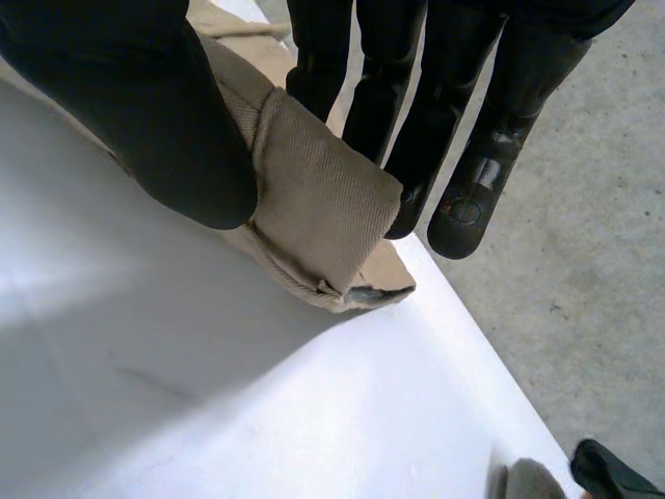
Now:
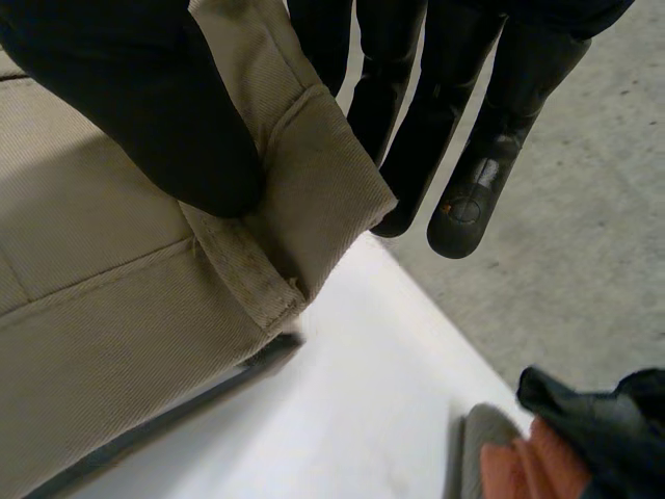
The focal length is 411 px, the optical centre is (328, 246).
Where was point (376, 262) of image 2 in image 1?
[433, 288]
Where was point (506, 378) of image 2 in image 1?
[551, 425]
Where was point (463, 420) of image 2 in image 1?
[506, 471]
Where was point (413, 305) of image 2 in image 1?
[464, 337]
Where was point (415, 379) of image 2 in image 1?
[460, 421]
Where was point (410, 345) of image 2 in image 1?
[459, 383]
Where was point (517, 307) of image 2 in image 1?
[575, 355]
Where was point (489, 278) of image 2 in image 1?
[549, 320]
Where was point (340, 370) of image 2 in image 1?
[390, 407]
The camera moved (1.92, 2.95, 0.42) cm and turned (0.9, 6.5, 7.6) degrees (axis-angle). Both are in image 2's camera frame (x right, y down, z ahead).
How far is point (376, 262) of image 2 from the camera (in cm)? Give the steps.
Same point in image 1: (433, 288)
Lens distortion: small
Without the rotation = (433, 288) rotated by (-0.9, -6.5, -7.6) degrees = (390, 283)
Disparity in y = 283 - 262 = 21 px
Pixels from centre = 283 - 246 = 37 px
Depth = (focal length · move down - pixels from centre · move ahead) / disparity = (411 · 2.95 - 37 · 0.42) / 21 = (1212.45 - 15.54) / 21 = 1196.91 / 21 = 57.0 cm
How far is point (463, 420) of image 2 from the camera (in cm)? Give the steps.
Same point in image 1: (506, 471)
Lens distortion: small
Without the rotation = (506, 471) rotated by (-0.9, -6.5, -7.6) degrees = (481, 447)
Disparity in y = 447 - 420 = 27 px
Pixels from centre = 447 - 246 = 201 px
Depth = (focal length · move down - pixels from centre · move ahead) / disparity = (411 · 2.95 - 201 · 0.42) / 27 = (1212.45 - 84.42) / 27 = 1128.03 / 27 = 41.8 cm
